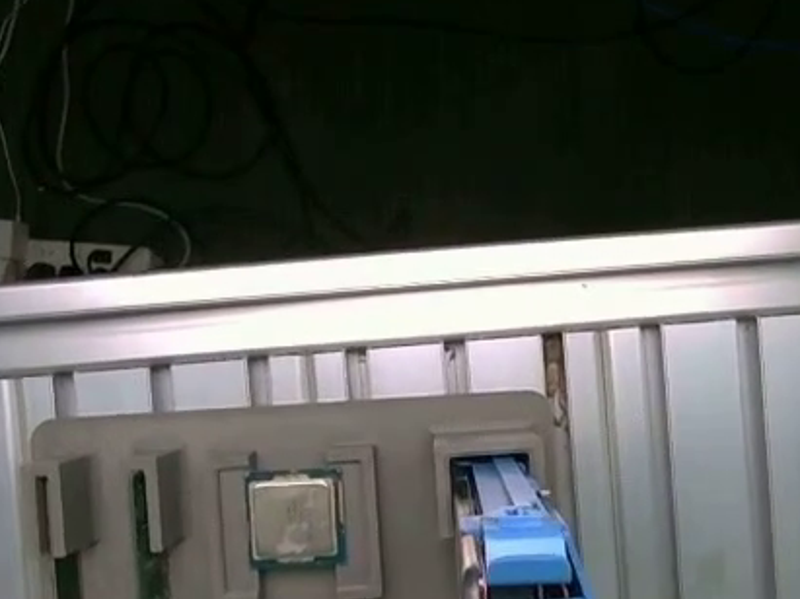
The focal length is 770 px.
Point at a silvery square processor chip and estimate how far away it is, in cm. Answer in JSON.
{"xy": [292, 506], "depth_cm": 29.2}
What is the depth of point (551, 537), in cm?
15.5
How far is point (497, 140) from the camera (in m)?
1.143
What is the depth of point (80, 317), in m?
0.310
